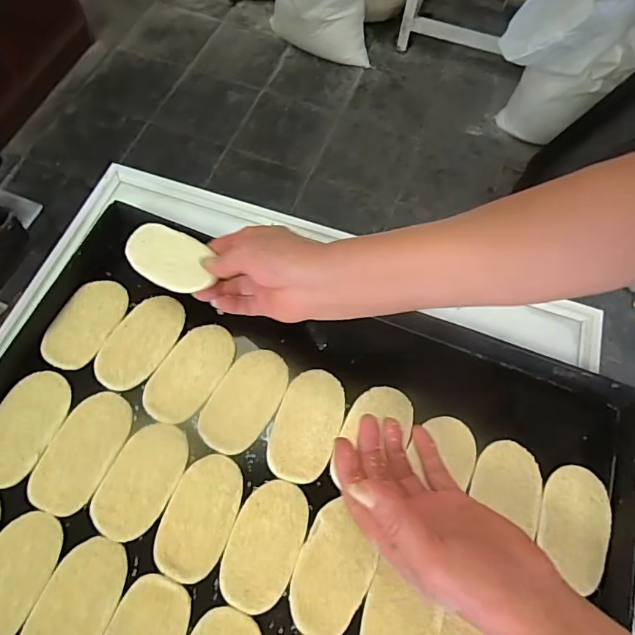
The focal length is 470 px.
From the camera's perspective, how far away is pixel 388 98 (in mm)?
1734

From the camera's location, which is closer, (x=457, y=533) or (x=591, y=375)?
(x=457, y=533)

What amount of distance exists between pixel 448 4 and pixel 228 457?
2.211 m

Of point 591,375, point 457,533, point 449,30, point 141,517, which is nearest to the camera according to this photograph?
point 457,533

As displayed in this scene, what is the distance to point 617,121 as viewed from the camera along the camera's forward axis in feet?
4.605

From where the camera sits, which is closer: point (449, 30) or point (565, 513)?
point (565, 513)

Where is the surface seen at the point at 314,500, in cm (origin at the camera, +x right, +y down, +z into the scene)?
(-0.3, 16.4, 42.8)

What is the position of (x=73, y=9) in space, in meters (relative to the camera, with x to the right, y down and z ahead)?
(-0.826, -1.042, 1.569)

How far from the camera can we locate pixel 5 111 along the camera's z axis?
1.468m

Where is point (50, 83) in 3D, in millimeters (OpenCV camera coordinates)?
(-875, -767, 1523)

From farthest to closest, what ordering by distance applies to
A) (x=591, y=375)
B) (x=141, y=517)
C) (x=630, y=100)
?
(x=630, y=100) > (x=591, y=375) > (x=141, y=517)

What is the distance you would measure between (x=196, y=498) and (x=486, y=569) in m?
0.251

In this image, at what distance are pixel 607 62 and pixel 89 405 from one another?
61.50 inches

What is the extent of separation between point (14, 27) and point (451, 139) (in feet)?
4.642

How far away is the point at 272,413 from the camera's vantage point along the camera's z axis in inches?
17.96

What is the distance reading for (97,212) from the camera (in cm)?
55.1

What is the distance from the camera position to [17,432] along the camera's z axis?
1.428 feet

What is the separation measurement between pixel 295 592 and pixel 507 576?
0.609 feet

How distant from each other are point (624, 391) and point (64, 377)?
0.536 metres

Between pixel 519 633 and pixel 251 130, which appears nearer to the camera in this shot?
pixel 519 633

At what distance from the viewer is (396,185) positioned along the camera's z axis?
5.218 feet

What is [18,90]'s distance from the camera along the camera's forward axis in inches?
57.38

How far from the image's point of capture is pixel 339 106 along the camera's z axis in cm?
167.5
